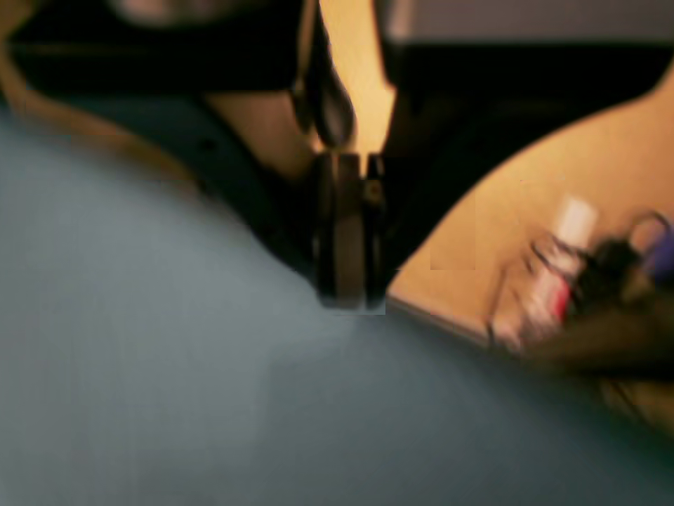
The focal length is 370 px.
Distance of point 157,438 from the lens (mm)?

Around 163 mm.

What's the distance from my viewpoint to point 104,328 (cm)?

Around 18.2 cm.

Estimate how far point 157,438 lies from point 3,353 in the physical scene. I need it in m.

Around 0.095 m.

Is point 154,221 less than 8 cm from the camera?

No.

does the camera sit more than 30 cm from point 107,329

No.

